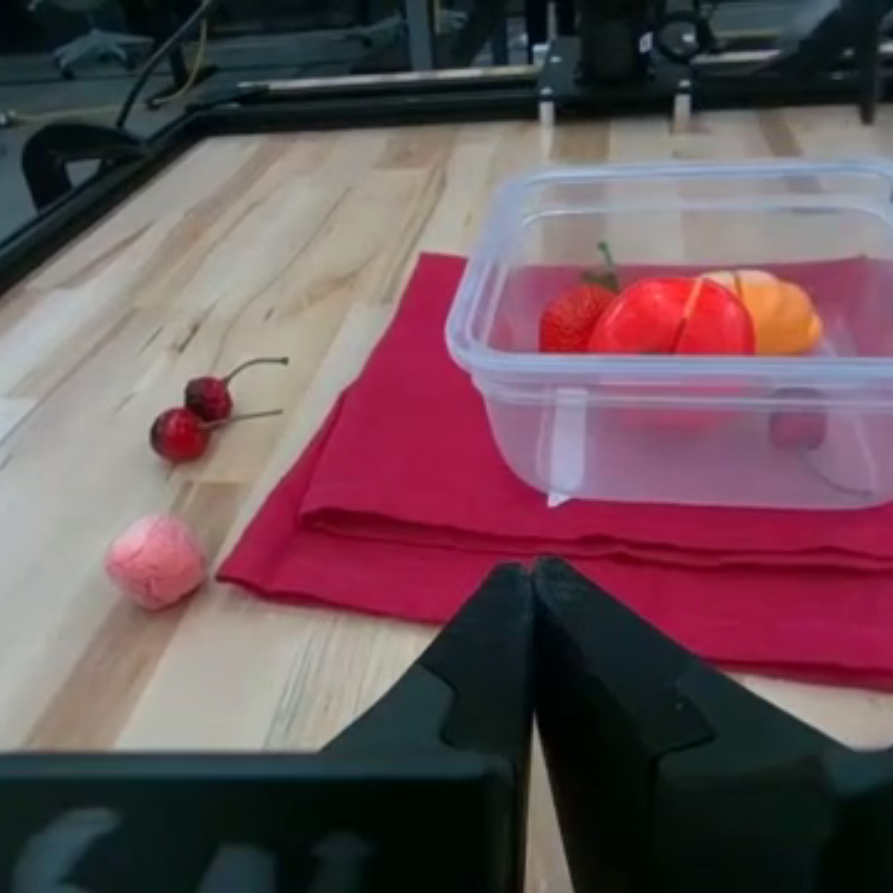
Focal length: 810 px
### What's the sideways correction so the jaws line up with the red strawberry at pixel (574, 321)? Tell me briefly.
Roughly 1.6 inches right.

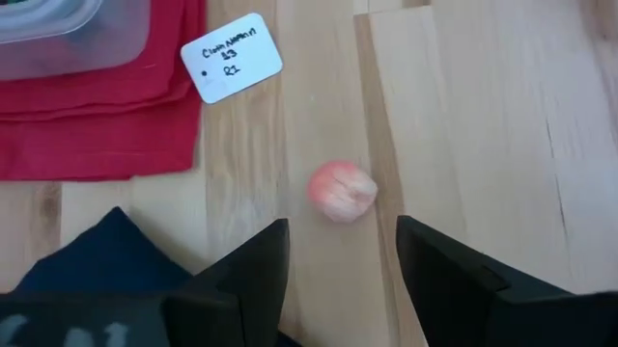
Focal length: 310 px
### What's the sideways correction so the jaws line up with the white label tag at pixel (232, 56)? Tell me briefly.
Roughly 2.2 inches left.

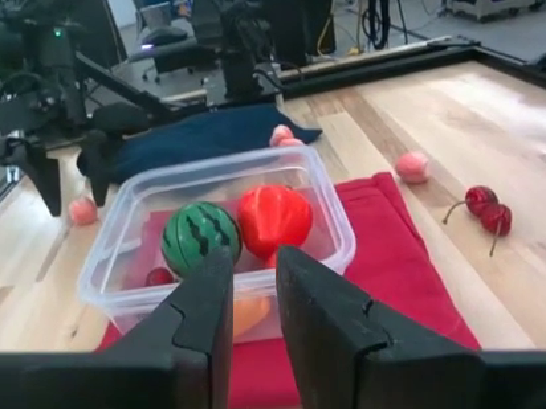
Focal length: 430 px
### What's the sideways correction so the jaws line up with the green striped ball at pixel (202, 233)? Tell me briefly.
Roughly 0.7 inches left.

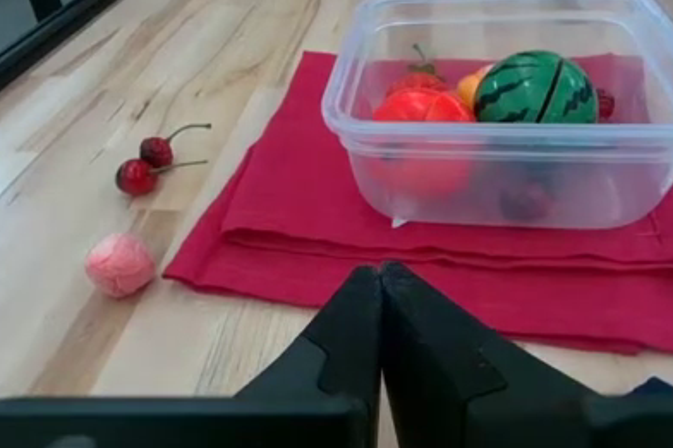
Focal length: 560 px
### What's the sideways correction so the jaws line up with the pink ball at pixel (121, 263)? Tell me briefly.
Roughly 4.1 inches left.

